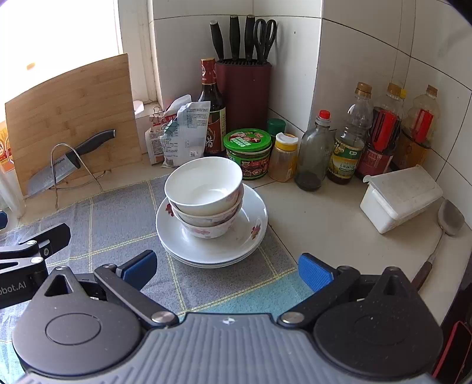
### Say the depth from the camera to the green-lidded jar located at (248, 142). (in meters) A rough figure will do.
0.45 meters

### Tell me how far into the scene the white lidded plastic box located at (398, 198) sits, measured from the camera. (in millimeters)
329 millimeters

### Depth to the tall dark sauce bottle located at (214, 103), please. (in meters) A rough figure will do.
0.44 meters

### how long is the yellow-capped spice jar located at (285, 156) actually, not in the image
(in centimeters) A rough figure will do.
11 centimeters

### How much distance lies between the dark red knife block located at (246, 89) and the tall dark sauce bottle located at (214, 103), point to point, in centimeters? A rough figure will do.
8 centimeters

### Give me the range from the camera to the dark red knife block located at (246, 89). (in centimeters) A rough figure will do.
45 centimeters

